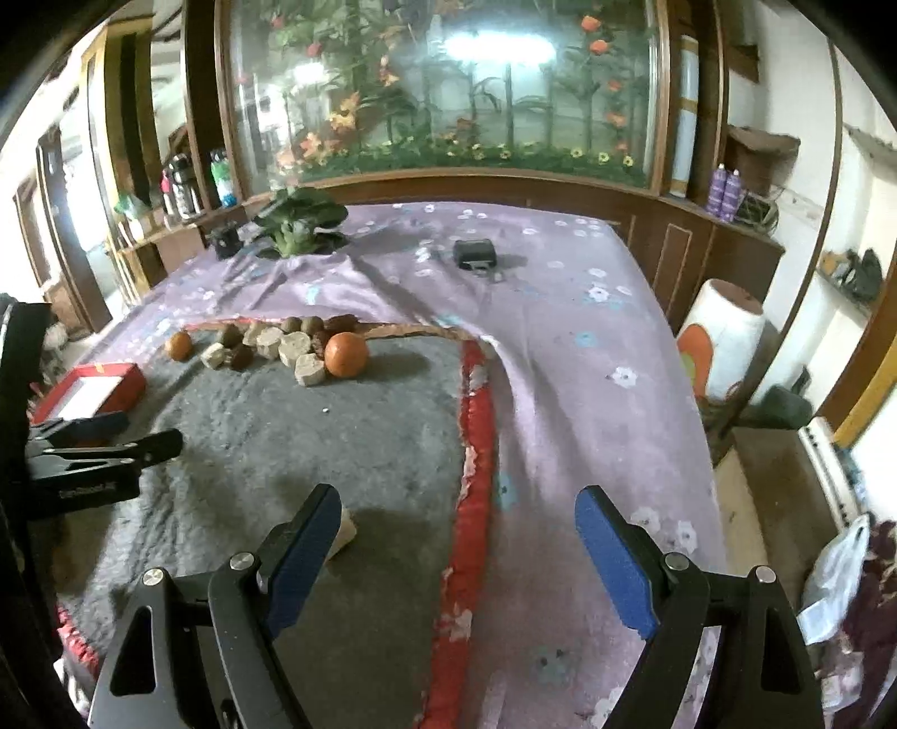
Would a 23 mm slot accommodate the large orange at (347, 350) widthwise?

no

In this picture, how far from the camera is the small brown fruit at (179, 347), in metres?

about 0.286 m

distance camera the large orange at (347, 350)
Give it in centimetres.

about 24.6 cm

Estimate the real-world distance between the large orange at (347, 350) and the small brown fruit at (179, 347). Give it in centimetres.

about 22.3 cm

